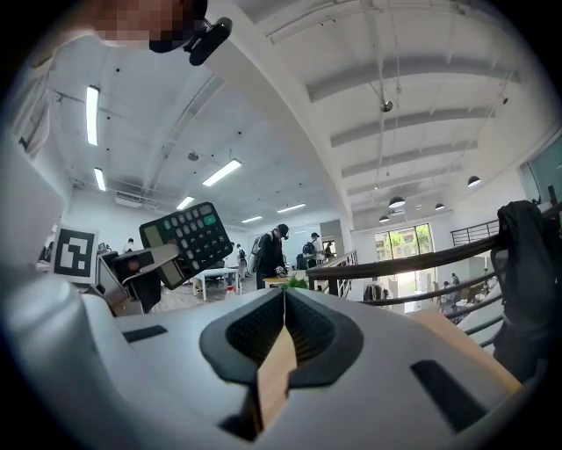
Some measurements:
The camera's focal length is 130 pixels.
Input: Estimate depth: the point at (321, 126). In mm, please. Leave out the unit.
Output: 2579
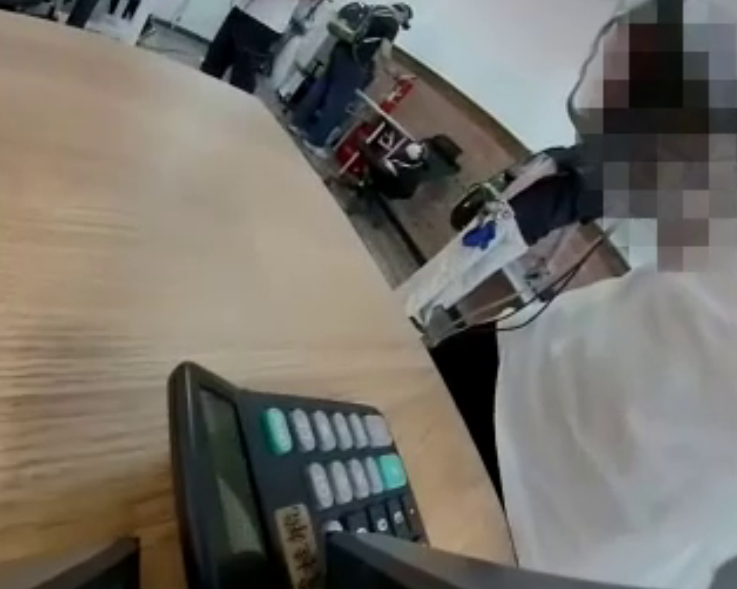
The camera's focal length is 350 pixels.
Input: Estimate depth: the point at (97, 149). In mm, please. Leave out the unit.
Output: 195
